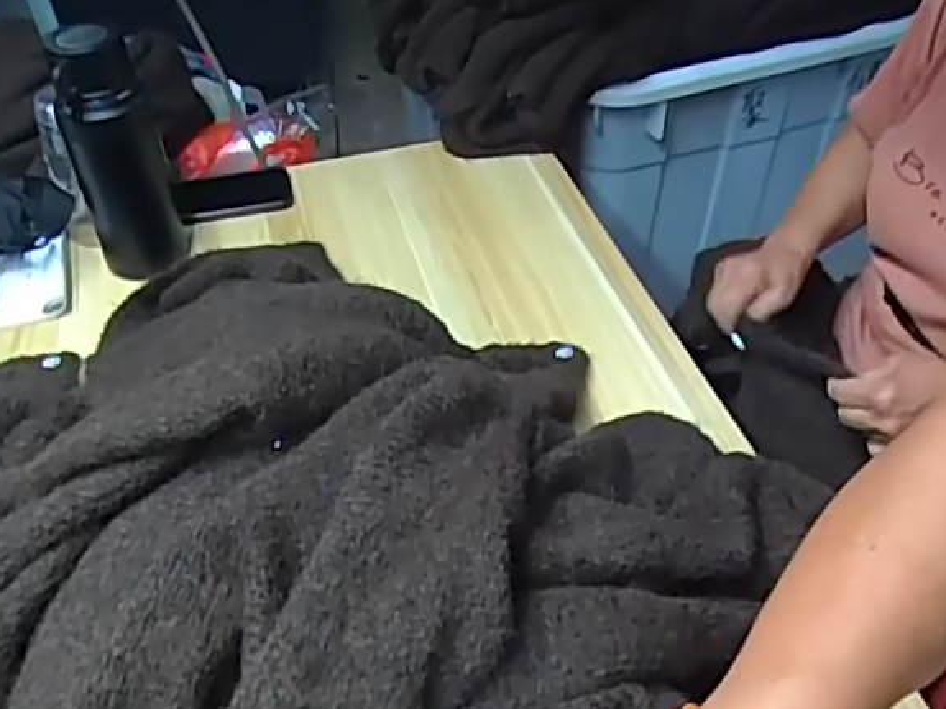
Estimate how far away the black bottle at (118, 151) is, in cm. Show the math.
Edges: (73, 26), (159, 273)
Real span ≈ 25.0 cm
Apparent span = sqrt((159 - 73)^2 + (273 - 26)^2) = 262 px
Focal length ≈ 920 px
Depth = focal length * real span / apparent span = 920 * 25.0 / 262 = 87.8 cm
